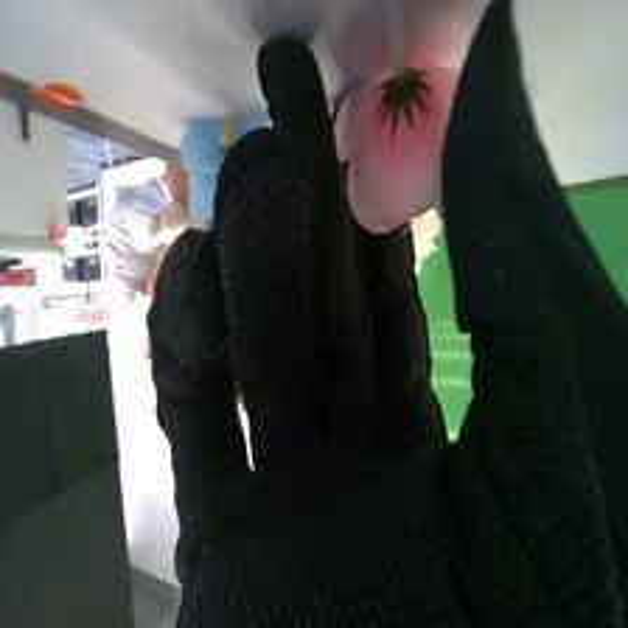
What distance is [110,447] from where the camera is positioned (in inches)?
23.32

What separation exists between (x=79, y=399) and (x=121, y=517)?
15.8cm

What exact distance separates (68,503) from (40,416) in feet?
0.31

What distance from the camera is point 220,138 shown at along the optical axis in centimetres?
14.1

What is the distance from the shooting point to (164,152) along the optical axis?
173mm

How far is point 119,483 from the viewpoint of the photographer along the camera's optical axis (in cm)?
60.8

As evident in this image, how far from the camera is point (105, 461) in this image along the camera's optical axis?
582mm

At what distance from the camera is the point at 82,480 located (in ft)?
1.79

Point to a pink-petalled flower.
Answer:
(385,175)

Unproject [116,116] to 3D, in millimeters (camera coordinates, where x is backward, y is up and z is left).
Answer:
(-137, 48, 88)

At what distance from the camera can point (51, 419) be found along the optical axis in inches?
19.88

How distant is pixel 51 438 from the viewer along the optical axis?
50.4 centimetres

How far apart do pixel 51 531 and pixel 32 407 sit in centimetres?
11.7

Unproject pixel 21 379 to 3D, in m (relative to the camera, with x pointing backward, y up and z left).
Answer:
(-0.473, -0.058, 0.446)
